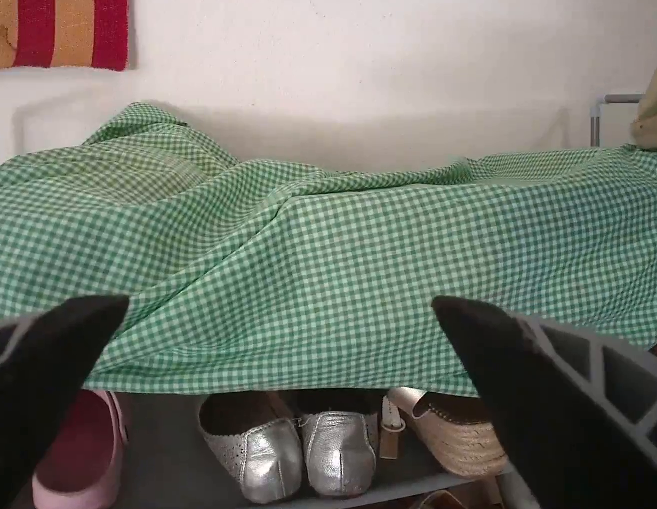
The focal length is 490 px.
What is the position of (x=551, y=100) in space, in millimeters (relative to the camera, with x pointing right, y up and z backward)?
(350, 232, -734)

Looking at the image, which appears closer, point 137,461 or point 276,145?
point 137,461

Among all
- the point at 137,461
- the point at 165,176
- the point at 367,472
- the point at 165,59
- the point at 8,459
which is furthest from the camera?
the point at 165,59

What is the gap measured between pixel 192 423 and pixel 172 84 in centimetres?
41.7

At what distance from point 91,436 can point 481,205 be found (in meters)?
0.425

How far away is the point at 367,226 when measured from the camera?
34.3 centimetres

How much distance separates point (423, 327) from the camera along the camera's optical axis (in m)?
0.359

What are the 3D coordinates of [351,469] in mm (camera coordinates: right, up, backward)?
(21, -185, -432)

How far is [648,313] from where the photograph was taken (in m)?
0.400

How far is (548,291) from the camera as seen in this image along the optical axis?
36.9 cm

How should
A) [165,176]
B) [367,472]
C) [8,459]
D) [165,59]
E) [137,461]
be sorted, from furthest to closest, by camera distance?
[165,59]
[137,461]
[367,472]
[165,176]
[8,459]

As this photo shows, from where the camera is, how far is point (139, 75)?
0.580 metres

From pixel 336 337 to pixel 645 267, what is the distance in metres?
0.254

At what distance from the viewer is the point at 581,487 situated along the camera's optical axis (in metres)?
0.076

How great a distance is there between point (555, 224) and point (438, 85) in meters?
0.392

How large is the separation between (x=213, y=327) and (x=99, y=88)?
0.416m

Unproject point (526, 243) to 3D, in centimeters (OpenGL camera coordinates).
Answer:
(14.2, 0.6, -35.2)

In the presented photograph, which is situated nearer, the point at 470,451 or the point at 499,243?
the point at 499,243

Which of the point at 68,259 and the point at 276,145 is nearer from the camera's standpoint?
the point at 68,259

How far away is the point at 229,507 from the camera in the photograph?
0.435 meters

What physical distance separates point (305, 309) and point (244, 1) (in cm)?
45.5

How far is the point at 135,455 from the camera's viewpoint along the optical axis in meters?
0.498

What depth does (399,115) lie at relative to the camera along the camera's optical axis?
68.0 cm
